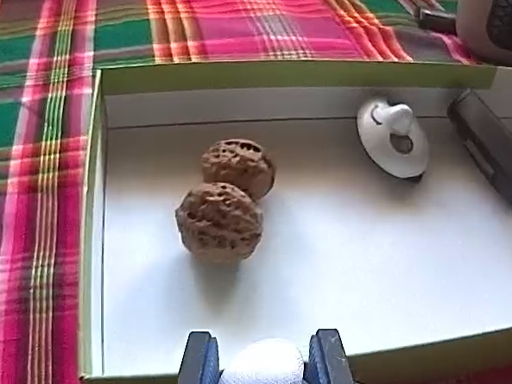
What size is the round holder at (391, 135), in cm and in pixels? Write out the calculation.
Actual size ≈ 4.2 cm
Edges: (372, 99), (415, 180)
Size in pixels = sqrt((415 - 372)^2 + (180 - 99)^2) = 92 px
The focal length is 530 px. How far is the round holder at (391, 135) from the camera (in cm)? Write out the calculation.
Depth = focal length * actual size / size in pixels = 530 * 4.2 / 92 = 24.2 cm
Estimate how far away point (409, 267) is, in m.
0.20
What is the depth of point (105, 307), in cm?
17.9
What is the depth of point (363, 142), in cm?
22.9
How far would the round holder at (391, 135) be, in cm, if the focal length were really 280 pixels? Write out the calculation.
Depth = focal length * actual size / size in pixels = 280 * 4.2 / 92 = 12.8 cm
